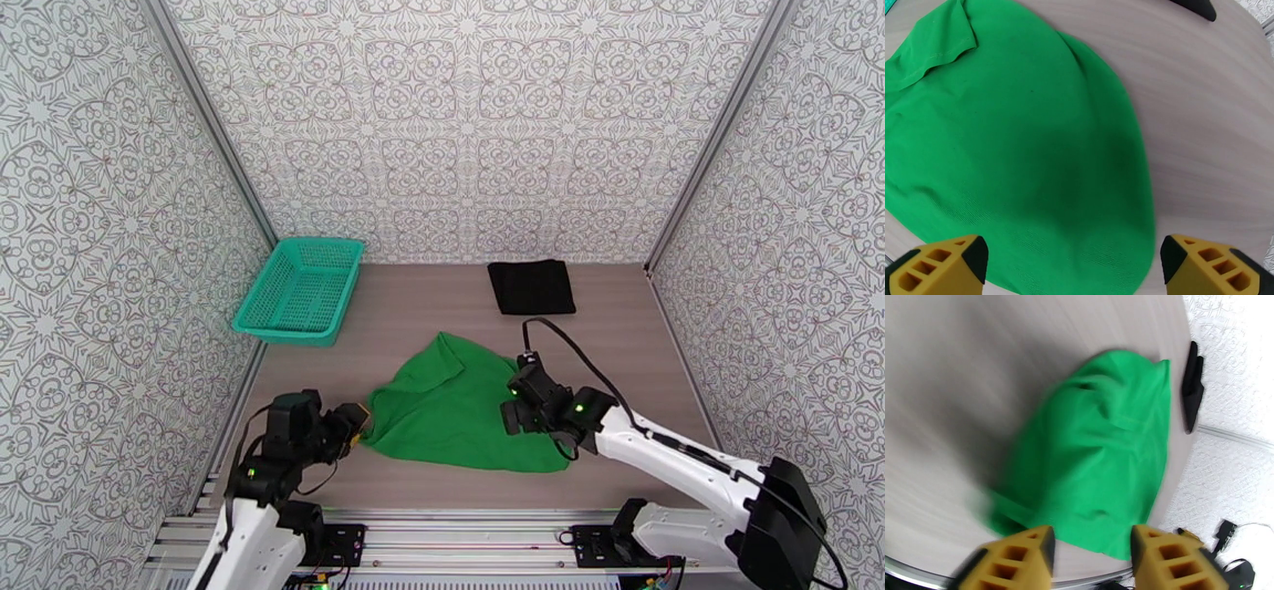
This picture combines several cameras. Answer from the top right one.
**How far is the spot at pixel column 1094, row 62 from where the picture was taken in centimetres? Format: JSON**
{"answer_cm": 19.9}

**At what distance from the camera does the sleeve at column 939, row 43 appear in centimetres? Format: JSON**
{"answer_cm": 18.6}

**How far apart are the spot at pixel column 1238, row 195 and the sleeve at column 939, row 43 in real space, point to point in centimetres? Format: JSON**
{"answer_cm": 44.8}

**Tell me the distance between the spot at pixel column 1117, row 187 and the spot at pixel column 1089, row 149. Report lengths in centimetres. Format: JSON**
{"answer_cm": 4.4}

**camera to the spot at pixel column 1089, row 149 distance pls
Report lengths in centimetres. Format: JSON**
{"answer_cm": 19.1}

